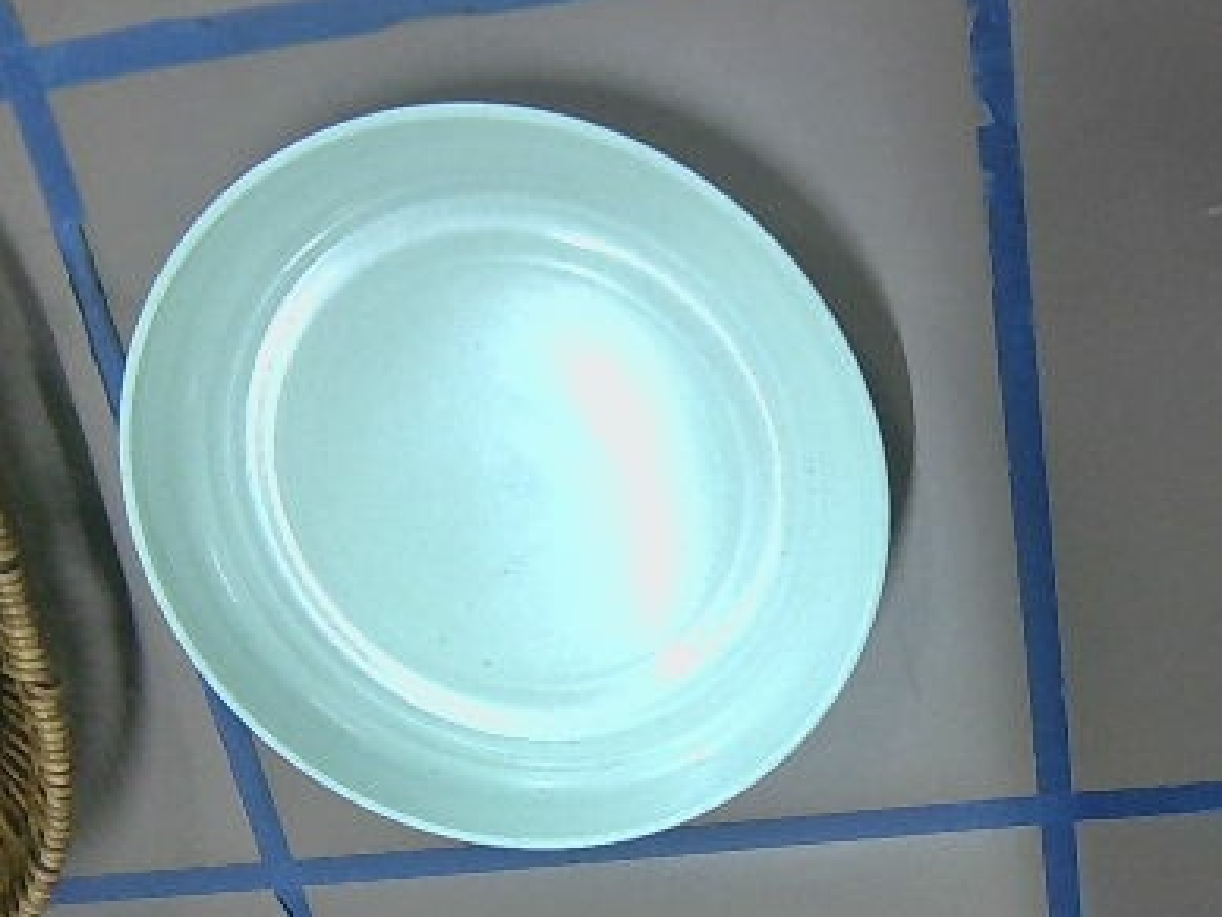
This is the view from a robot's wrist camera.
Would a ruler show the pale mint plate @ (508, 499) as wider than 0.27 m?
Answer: no
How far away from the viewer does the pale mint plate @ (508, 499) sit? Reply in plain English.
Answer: The range from the camera to the pale mint plate @ (508, 499) is 39.2 cm.
